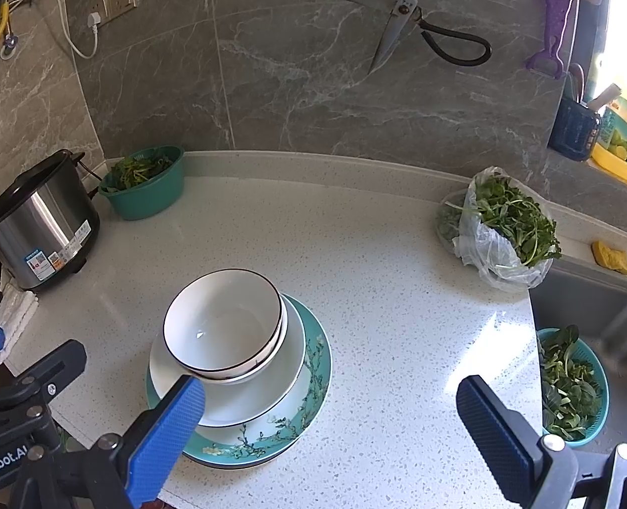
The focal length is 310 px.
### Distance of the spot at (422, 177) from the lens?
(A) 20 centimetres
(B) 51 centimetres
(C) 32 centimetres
(B)

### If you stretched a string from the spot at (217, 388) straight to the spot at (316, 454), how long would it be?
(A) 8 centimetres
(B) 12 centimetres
(B)

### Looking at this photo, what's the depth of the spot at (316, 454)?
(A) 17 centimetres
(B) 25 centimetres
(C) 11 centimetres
(B)

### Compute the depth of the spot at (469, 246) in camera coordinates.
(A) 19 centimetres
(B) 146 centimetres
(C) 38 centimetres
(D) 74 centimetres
(C)

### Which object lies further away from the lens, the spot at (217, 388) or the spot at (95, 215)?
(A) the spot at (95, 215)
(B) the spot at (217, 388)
(A)

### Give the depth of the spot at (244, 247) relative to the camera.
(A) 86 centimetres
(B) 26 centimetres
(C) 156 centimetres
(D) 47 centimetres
(D)

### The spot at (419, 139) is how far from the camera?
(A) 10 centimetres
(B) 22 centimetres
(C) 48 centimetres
(C)

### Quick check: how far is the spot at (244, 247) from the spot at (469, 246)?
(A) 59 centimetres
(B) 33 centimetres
(B)

